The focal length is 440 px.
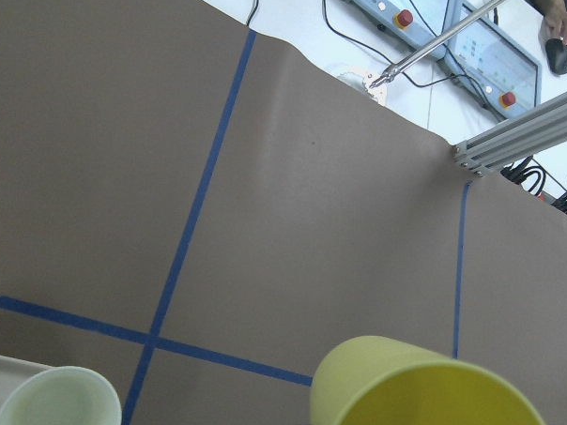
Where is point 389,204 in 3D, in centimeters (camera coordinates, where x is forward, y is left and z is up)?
(63.8, -15.5, 1.2)

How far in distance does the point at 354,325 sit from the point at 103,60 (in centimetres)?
41.5

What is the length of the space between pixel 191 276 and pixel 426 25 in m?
0.893

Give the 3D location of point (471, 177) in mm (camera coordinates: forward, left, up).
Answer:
(771, -333, 61)

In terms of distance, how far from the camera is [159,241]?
43.6cm

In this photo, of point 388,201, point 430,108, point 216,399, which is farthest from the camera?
point 430,108

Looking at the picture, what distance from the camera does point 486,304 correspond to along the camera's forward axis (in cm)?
70.1

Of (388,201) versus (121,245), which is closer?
(121,245)

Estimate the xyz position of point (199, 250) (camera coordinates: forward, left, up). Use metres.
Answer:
(0.457, 0.088, -0.039)

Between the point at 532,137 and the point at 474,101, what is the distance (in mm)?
633

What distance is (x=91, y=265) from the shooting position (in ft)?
1.300

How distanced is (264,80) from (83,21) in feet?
0.713

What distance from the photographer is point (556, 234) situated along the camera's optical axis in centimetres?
89.3

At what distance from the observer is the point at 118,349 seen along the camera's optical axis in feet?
1.273

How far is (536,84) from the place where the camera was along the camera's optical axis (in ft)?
4.288

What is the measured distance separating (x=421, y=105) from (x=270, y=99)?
540mm

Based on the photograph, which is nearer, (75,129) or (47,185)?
(47,185)

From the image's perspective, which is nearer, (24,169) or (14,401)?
(14,401)

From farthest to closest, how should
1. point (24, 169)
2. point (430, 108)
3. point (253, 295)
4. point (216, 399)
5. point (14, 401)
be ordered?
1. point (430, 108)
2. point (253, 295)
3. point (216, 399)
4. point (24, 169)
5. point (14, 401)

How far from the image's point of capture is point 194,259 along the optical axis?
0.451m

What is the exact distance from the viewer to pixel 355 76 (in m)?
0.855

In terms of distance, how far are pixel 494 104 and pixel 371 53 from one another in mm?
415

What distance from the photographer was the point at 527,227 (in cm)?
83.5
